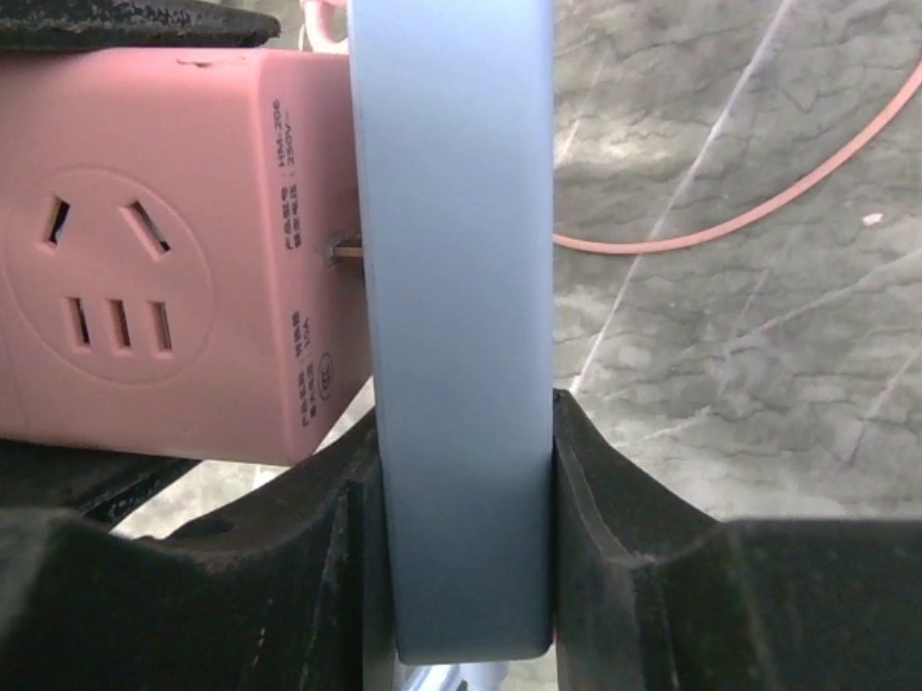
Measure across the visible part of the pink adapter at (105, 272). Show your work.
Actual size ≈ 5.7 cm
Endpoints: (103, 51), (108, 447)
Size in the image = √((108 - 103)² + (447 - 51)²) = 396 px
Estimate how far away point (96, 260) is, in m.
0.090
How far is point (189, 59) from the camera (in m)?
0.081
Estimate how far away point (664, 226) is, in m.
0.198
